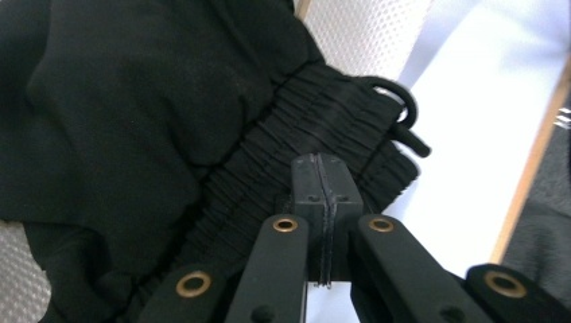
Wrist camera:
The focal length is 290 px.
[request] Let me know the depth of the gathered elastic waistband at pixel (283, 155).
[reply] 5.4 inches
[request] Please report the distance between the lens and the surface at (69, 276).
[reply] 4.4 inches
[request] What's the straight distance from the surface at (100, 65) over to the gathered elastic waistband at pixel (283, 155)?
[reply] 3.4 inches
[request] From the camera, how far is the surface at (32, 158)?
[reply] 5.5 inches
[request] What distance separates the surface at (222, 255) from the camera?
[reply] 4.9 inches
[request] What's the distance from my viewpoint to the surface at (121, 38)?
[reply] 4.9 inches
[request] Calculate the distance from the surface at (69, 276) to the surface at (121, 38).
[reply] 3.9 inches
